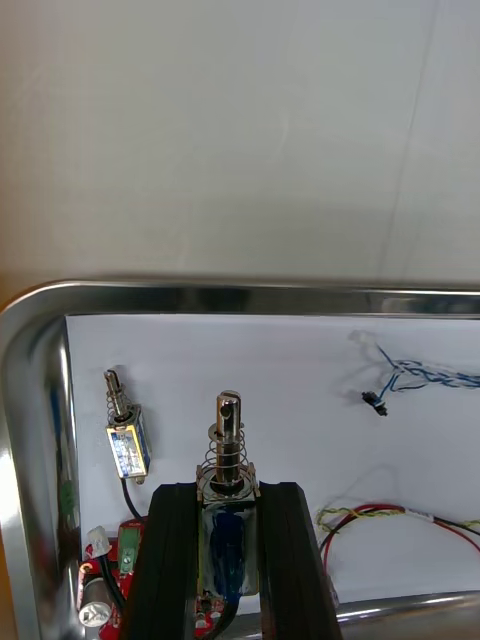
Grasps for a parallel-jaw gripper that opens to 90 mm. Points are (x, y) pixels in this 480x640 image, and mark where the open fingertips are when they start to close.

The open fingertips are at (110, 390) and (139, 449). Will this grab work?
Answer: No

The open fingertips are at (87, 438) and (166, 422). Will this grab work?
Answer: Yes

